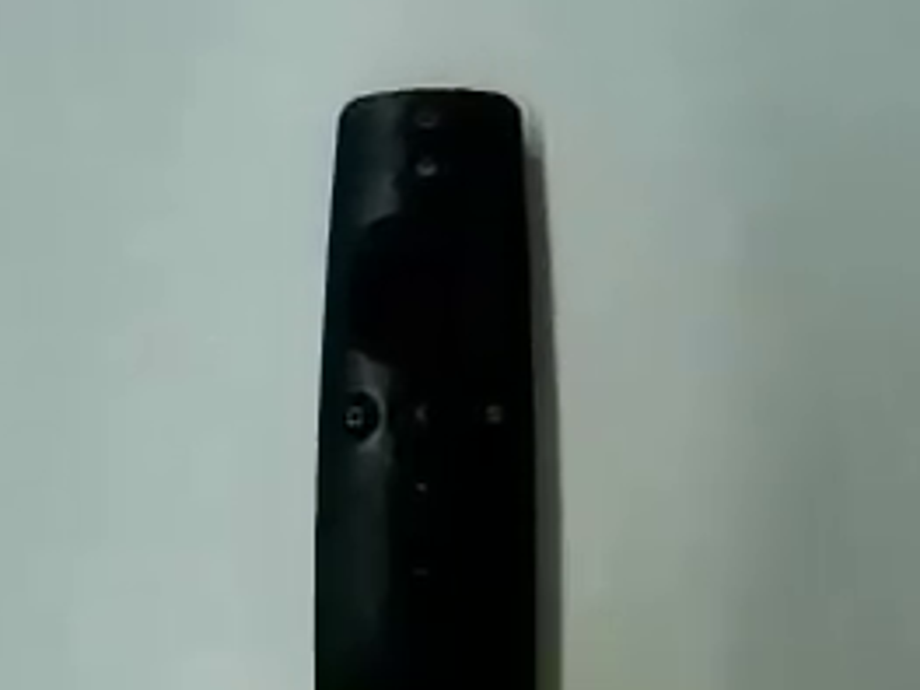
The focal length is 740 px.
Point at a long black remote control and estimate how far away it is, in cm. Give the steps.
Location: (425, 523)
Opposite edges: (320, 495), (533, 495)
Apparent size = 533 - 320 = 213 px
Physical size ≈ 3.5 cm
Distance = focal length × physical size / apparent size = 740 × 3.5 / 213 = 12.2 cm
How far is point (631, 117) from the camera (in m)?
0.149
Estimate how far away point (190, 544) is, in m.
0.143
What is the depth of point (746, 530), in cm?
12.6
